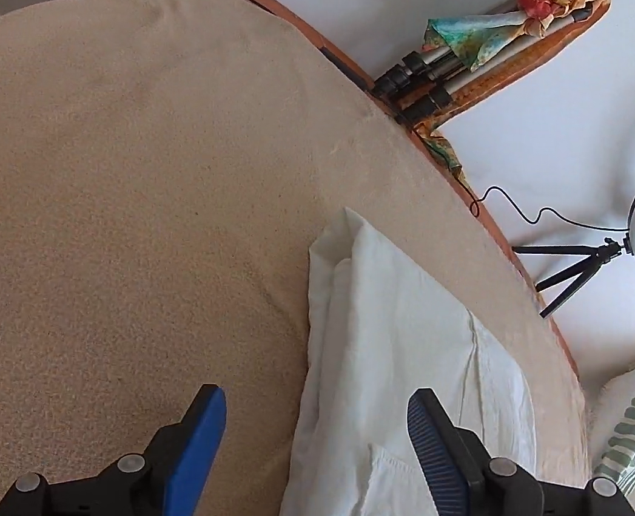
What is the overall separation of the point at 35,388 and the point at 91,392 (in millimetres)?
20

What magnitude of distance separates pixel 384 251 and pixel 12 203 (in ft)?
0.596

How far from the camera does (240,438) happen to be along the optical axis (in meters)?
0.131

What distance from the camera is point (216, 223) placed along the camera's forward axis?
0.170 m

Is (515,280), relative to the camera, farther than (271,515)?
Yes

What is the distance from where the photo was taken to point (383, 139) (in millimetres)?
350

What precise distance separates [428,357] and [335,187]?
127 millimetres

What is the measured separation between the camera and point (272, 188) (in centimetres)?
20.7

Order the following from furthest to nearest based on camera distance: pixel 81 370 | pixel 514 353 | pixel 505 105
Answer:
pixel 505 105, pixel 514 353, pixel 81 370

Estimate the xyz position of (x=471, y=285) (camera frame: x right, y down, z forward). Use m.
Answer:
(0.155, 0.026, 0.354)

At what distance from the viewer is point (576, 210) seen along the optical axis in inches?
20.02

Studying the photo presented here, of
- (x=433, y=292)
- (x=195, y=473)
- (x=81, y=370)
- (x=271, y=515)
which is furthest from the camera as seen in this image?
(x=433, y=292)

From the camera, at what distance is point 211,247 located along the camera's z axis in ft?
0.531

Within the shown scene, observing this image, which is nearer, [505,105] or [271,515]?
[271,515]

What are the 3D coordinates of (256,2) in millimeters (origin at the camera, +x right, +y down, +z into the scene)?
(-63, -276, 329)

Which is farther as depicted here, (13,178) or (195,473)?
(13,178)

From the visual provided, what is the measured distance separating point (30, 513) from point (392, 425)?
0.146 metres

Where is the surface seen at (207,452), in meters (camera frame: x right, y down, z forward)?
(-0.030, 0.052, 0.088)

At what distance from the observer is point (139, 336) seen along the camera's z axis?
123 millimetres

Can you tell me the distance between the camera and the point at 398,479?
0.458 ft

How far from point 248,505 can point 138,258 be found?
10.6cm

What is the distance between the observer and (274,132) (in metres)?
0.232

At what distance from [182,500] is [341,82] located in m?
0.365
